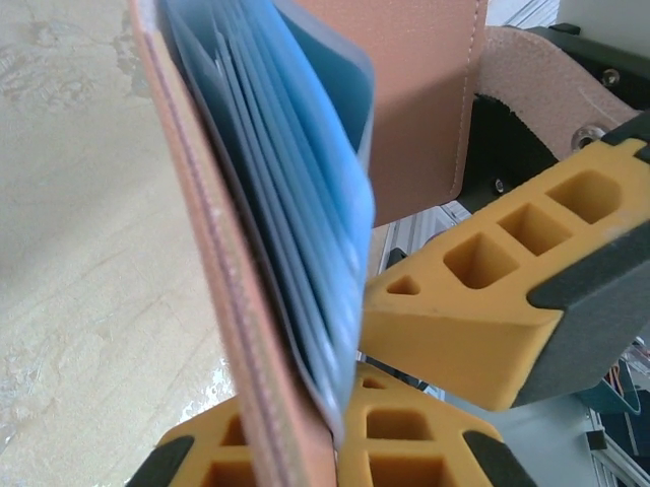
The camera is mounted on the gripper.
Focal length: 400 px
Q: How far is the thin plastic credit cards at (330, 142) from the end of the gripper fingers in millimetres?
A: 62
